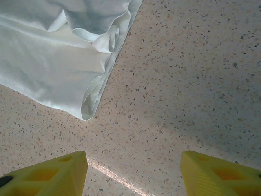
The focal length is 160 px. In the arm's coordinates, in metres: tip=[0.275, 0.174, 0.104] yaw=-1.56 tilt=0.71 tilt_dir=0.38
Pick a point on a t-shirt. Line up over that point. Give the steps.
T-shirt: pixel (53, 57)
Going straight down, the gripper lands at: (157, 145)
Offset right in the image ≈ -0.156 m
Offset up in the image ≈ 0.130 m
Image right, in the arm's axes = (cos(yaw), sin(yaw)) = (cos(-1.56), sin(-1.56)) = (0.011, -1.000)
Image up, in the arm's axes = (-sin(yaw), cos(yaw)) = (1.000, 0.011)
Move = offset right * image right + offset up * image up = -0.156 * (0.011, -1.000) + 0.130 * (1.000, 0.011) = (0.128, 0.157) m
Goal = tip + move = (0.275, 0.174) + (0.128, 0.157) = (0.403, 0.331) m
Length of the move = sqrt(0.128^2 + 0.157^2) = 0.203 m
Lined up to begin with (within 0.02 m)? 0.203 >= 0.02, so no
